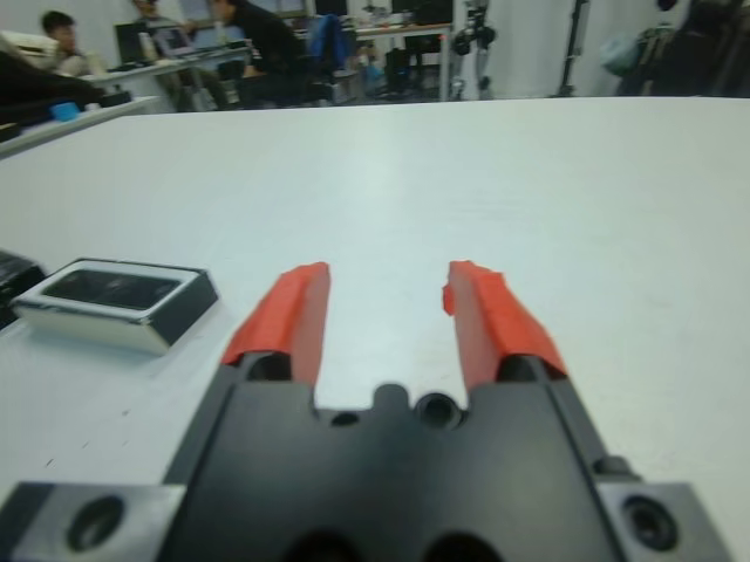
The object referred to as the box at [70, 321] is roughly 11 centimetres long.
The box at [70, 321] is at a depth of 19 centimetres.
